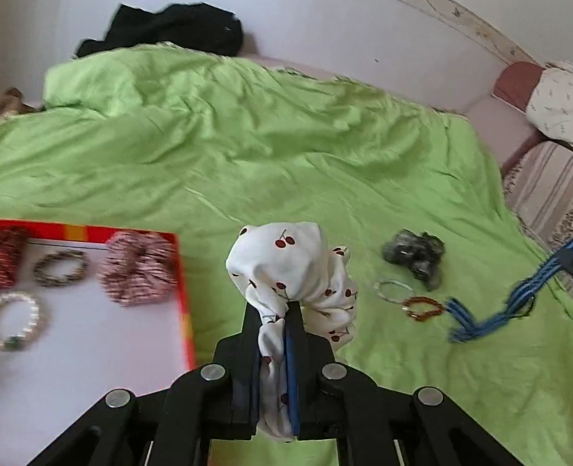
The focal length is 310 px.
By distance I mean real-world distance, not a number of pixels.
how far apart point (181,448) and point (226,66)
It's about 65.5 centimetres.

Compare the depth of point (181,448) and point (105,7); which is closer to the camera?
Going with point (181,448).

Which one's further back, point (64,208) or point (226,66)?
Looks like point (226,66).

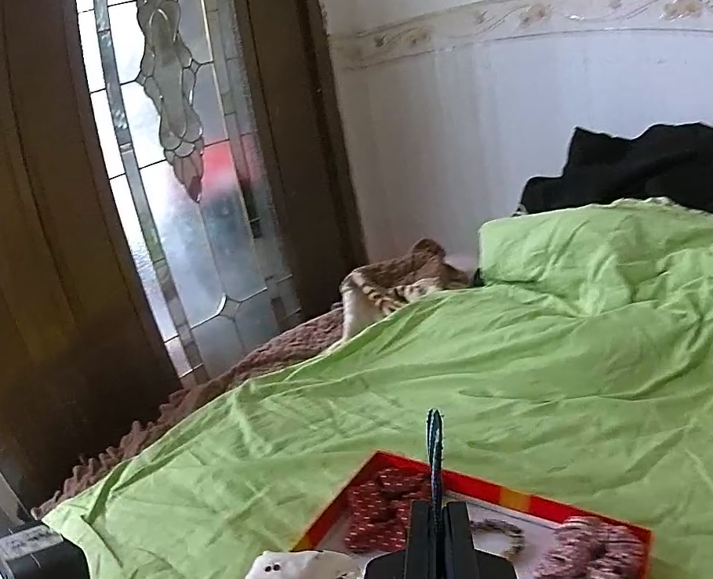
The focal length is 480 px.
how far apart point (433,522) and point (124,84)
It's about 102.5 centimetres.

Compare the depth of point (483,543) and point (100,400); which is closer to the camera?
Going with point (483,543).

Which one's further back, point (642,63) or point (672,240)?
Looks like point (642,63).

